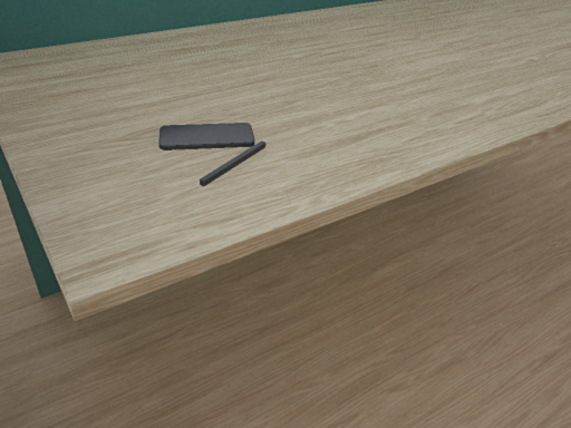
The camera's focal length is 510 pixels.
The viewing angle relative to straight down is 53°.
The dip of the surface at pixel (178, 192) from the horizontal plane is 0°.
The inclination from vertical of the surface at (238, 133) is 90°.
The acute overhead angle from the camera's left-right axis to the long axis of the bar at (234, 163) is 55°.
